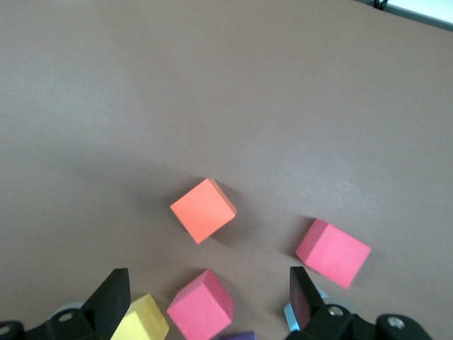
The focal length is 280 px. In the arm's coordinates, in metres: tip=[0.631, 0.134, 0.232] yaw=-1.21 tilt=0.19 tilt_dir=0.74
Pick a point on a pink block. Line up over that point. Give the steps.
Pink block: pixel (329, 251)
Going straight down, the gripper lands at: (231, 221)
Offset right in the picture ~ 0.123 m
Offset up in the picture ~ -0.030 m
Picture right, in the arm's axes = (cos(yaw), sin(yaw)) = (cos(-1.21), sin(-1.21)) = (0.353, -0.936)
Picture up, in the arm's axes = (-sin(yaw), cos(yaw)) = (0.936, 0.353)
Move = offset right * picture right + offset up * picture up = 0.123 * (0.353, -0.936) + (-0.030) * (0.936, 0.353) = (0.015, -0.126) m
Goal = tip + move = (0.631, 0.134) + (0.015, -0.126) = (0.646, 0.008) m
Length of the move = sqrt(0.015**2 + (-0.126)**2) = 0.127 m
Already lined up (within 0.02 m)? 0.127 >= 0.02, so no
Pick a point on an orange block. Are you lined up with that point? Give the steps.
Orange block: pixel (205, 209)
Going straight down, the gripper lands at: (231, 221)
Offset right in the picture ~ -0.027 m
Offset up in the picture ~ 0.023 m
Picture right, in the arm's axes = (cos(yaw), sin(yaw)) = (cos(-1.21), sin(-1.21)) = (0.353, -0.936)
Picture up, in the arm's axes = (-sin(yaw), cos(yaw)) = (0.936, 0.353)
Move = offset right * picture right + offset up * picture up = -0.027 * (0.353, -0.936) + 0.023 * (0.936, 0.353) = (0.012, 0.033) m
Goal = tip + move = (0.631, 0.134) + (0.012, 0.033) = (0.643, 0.167) m
Length of the move = sqrt(0.012**2 + 0.033**2) = 0.035 m
Lined up (within 0.02 m)? 0.035 >= 0.02, so no
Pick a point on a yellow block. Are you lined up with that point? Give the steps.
Yellow block: pixel (144, 322)
Going straight down, the gripper lands at: (231, 221)
Offset right in the picture ~ -0.111 m
Offset up in the picture ~ -0.122 m
Picture right, in the arm's axes = (cos(yaw), sin(yaw)) = (cos(-1.21), sin(-1.21)) = (0.353, -0.936)
Picture up, in the arm's axes = (-sin(yaw), cos(yaw)) = (0.936, 0.353)
Move = offset right * picture right + offset up * picture up = -0.111 * (0.353, -0.936) + (-0.122) * (0.936, 0.353) = (-0.153, 0.061) m
Goal = tip + move = (0.631, 0.134) + (-0.153, 0.061) = (0.478, 0.195) m
Length of the move = sqrt((-0.153)**2 + 0.061**2) = 0.165 m
Lined up (within 0.02 m)? 0.165 >= 0.02, so no
